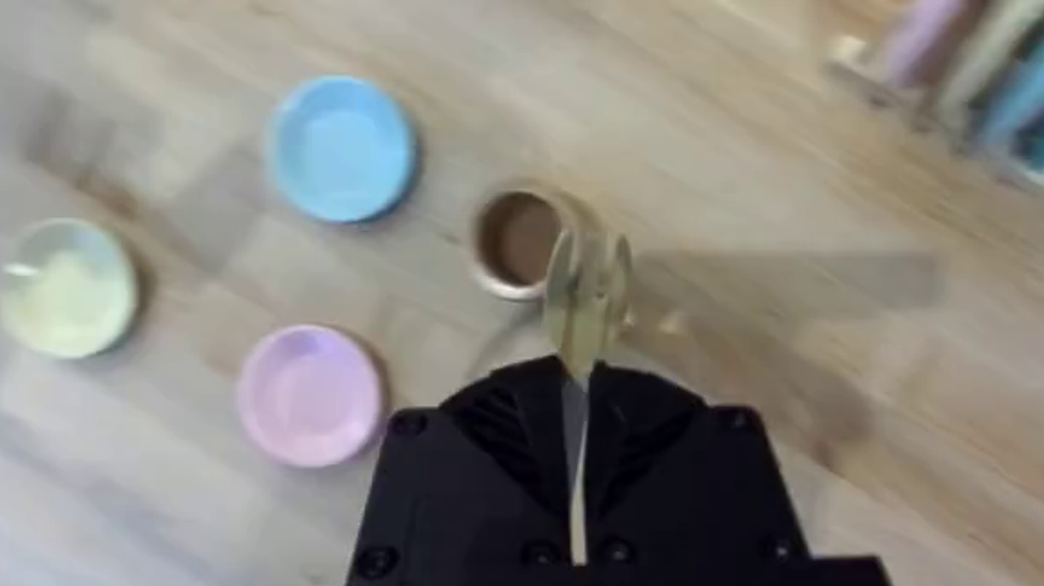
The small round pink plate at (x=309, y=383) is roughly 8.2 cm across.
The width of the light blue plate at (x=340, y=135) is 8.2 cm.
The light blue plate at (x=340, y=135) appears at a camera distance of 36.7 cm.
